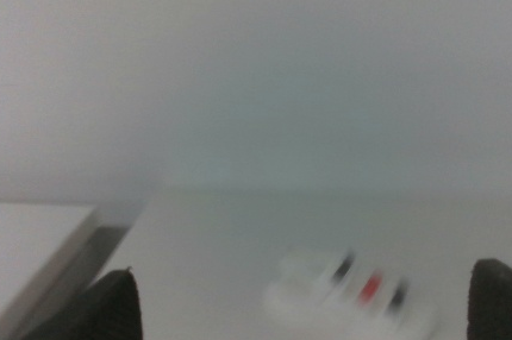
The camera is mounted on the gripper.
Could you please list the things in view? Two dark gripper fingers, a white object with black and red marks, pale surfaces, a pale wall
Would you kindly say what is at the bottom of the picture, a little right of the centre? It is a blurry white object with two black marks and a red mark between them.
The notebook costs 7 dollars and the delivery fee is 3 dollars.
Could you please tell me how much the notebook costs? 7 dollars
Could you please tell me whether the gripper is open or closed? Open
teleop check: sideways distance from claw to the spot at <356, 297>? right 5.2 centimeters
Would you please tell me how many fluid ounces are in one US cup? There are 8 US fluid ounces in one US cup.
